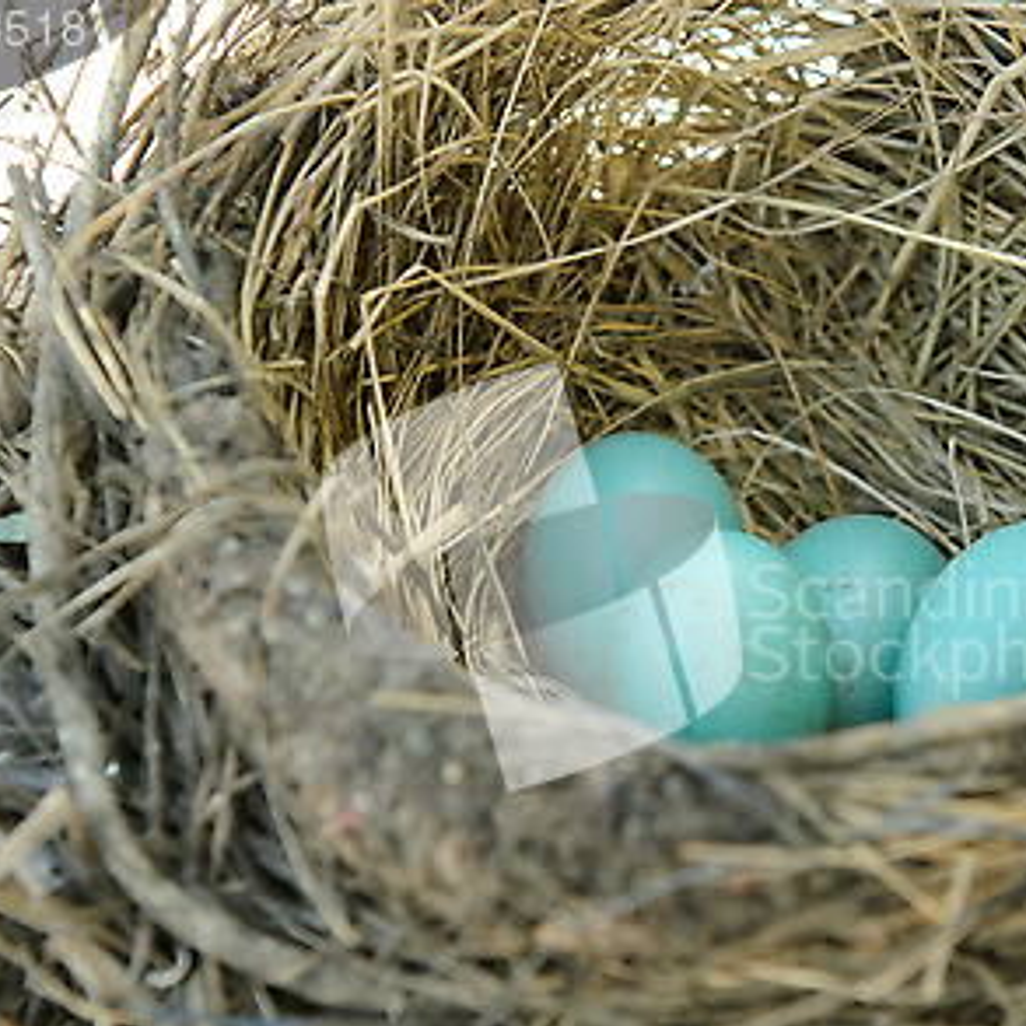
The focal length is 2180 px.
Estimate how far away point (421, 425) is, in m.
0.22
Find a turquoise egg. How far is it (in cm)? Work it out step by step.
Position in the image: (611, 541)
Edge pixels: (537, 656), (677, 442)
Span in pixels = sqrt((677 - 537)**2 + (656 - 442)**2) = 256 px
True span ~ 2.5 cm
Distance from the camera = focal length * true span / span in pixels = 2180 * 2.5 / 256 = 21.3 cm
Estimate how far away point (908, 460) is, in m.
0.24
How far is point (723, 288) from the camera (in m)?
0.25
